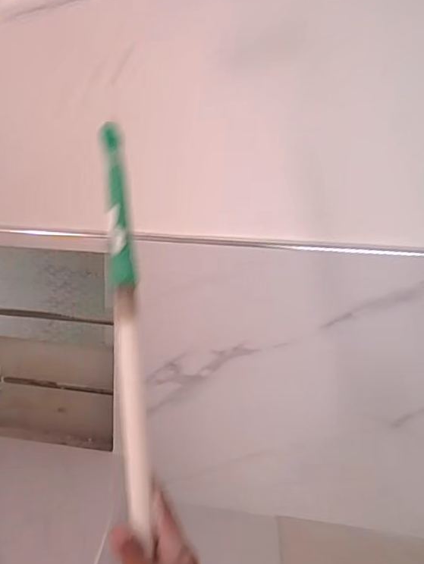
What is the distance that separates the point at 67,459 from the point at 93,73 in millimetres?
794

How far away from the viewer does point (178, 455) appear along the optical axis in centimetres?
112.3

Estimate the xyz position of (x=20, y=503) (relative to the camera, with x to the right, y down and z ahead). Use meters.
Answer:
(-0.388, 0.454, 0.954)

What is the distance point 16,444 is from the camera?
112.4cm

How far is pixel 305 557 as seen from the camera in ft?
3.617

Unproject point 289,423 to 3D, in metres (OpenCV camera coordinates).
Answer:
(0.148, 0.292, 1.063)

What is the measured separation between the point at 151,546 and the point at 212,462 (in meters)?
0.697

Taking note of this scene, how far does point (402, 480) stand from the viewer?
1089mm

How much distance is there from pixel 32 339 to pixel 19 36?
64.3 cm

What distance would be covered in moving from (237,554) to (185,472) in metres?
0.200

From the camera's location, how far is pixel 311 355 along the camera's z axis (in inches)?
40.63

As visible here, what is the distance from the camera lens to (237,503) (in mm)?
1087

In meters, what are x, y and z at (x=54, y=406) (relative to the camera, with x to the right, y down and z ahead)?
(-0.401, 0.320, 1.239)

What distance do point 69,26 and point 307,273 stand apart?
2.083 feet

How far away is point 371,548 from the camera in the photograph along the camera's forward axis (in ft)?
3.590

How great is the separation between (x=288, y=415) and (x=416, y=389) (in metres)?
0.233

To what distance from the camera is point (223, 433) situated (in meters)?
1.104

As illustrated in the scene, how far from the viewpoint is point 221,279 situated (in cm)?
107.6
